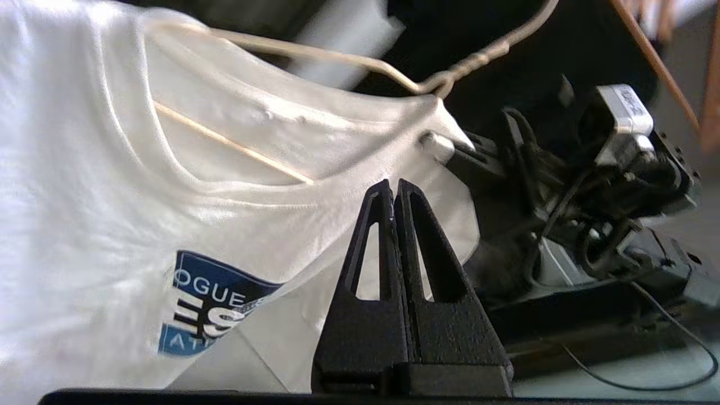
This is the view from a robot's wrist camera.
is the point at (x=422, y=55) closer than 2000 millimeters to the camera
Yes or no?
Answer: yes
